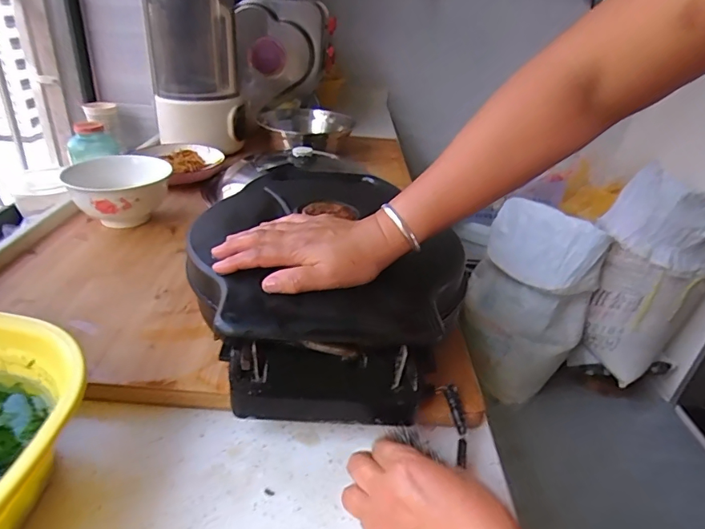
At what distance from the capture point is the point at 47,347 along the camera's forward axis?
365 millimetres

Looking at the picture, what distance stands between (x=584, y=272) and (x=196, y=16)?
4.120 feet

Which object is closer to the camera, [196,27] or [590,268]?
[196,27]

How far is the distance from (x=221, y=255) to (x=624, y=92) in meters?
0.339

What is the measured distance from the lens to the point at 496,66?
1.933 metres

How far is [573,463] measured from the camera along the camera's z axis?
4.654 feet

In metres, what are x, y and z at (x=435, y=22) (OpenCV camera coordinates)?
(0.309, -0.917, 1.759)

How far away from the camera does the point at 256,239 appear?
41.4 centimetres

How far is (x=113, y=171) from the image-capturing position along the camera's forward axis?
0.720 m

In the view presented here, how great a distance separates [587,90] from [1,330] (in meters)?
0.500

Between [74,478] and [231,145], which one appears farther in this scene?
[231,145]

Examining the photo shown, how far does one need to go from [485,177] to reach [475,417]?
0.715ft

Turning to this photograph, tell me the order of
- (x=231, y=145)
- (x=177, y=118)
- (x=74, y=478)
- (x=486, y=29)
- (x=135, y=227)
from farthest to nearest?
(x=486, y=29)
(x=231, y=145)
(x=177, y=118)
(x=135, y=227)
(x=74, y=478)

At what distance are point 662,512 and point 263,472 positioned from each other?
1367 mm

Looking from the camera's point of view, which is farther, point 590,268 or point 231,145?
point 590,268

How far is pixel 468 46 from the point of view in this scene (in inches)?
72.32

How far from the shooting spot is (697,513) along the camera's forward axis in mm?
1274

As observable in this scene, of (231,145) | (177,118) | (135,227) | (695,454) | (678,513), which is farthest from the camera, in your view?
(695,454)

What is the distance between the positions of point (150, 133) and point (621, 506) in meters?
1.608

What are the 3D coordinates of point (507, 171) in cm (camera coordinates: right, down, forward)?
(12.3, -7.5, 37.4)

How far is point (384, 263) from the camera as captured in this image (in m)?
0.397

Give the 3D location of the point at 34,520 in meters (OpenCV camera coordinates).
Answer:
(-0.239, 0.192, 0.326)

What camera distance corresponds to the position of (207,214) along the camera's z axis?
1.709 ft
